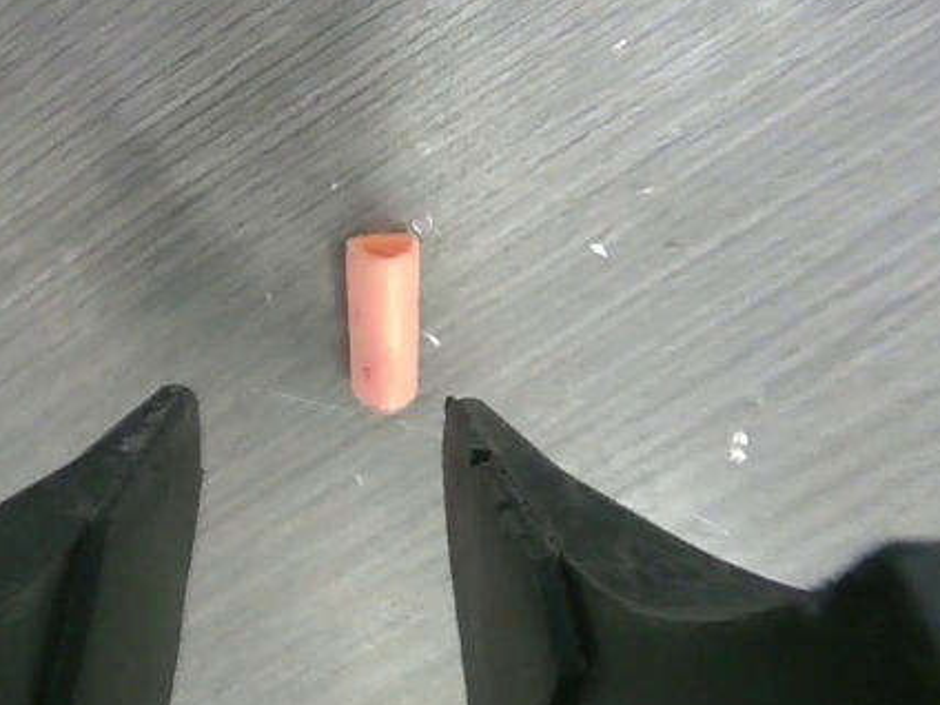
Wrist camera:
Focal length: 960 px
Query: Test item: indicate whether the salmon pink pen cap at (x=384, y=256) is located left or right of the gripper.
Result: Right.
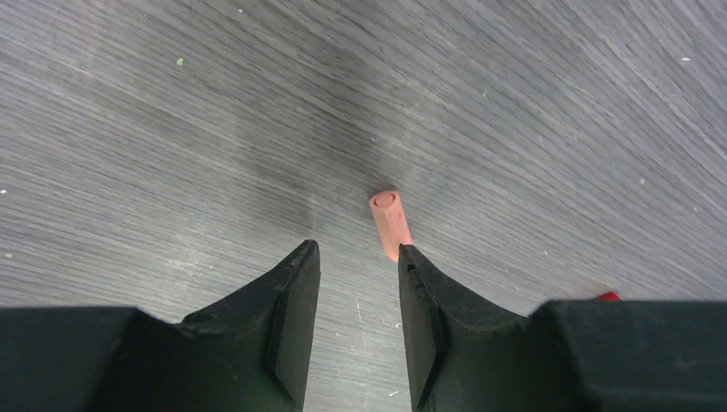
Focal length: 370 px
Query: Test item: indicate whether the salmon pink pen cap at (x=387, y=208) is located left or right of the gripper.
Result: Right.
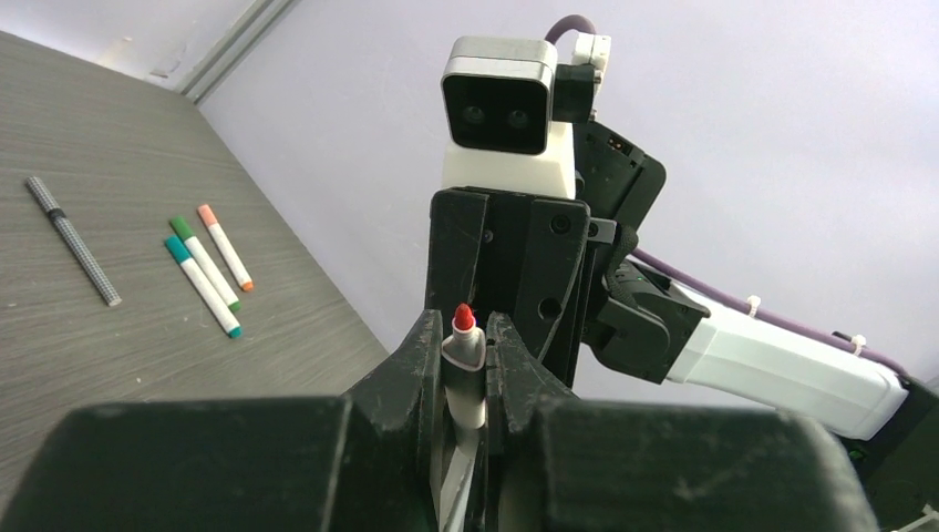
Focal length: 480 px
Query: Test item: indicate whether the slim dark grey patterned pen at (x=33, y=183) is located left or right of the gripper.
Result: Left.
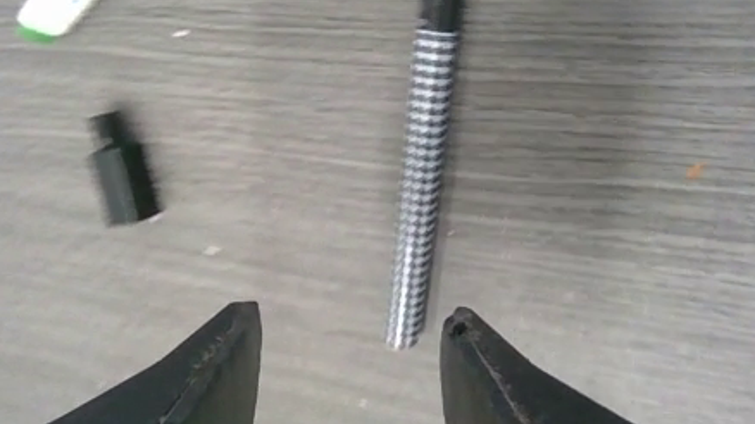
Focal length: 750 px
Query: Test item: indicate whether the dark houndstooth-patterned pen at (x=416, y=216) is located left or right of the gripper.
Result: Right.
